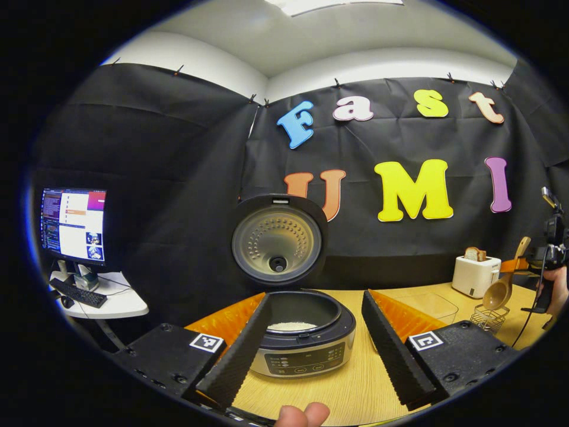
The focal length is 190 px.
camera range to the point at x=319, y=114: 91 cm
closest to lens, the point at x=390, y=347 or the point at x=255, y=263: the point at x=390, y=347
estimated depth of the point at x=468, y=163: 47 cm
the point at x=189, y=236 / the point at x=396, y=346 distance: 95 cm
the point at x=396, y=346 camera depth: 6 cm
